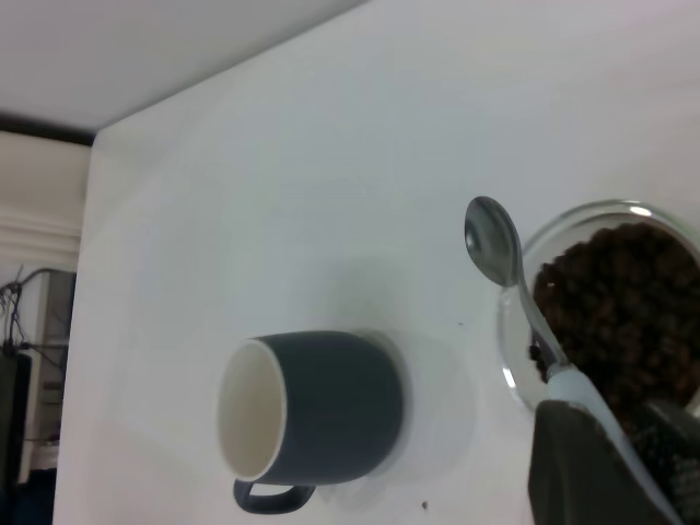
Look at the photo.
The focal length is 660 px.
the surface at x=33, y=150 depth ... 89.3 centimeters
more remote of the surface at x=236, y=363 and the surface at x=526, y=464 ... The surface at x=236, y=363
the surface at x=328, y=205 depth ... 48.2 centimeters
viewer distance to the surface at x=141, y=42 ... 61.4 centimeters
depth reading for the surface at x=319, y=195 ... 49.2 centimeters
range to the surface at x=188, y=400 ... 61.7 centimeters
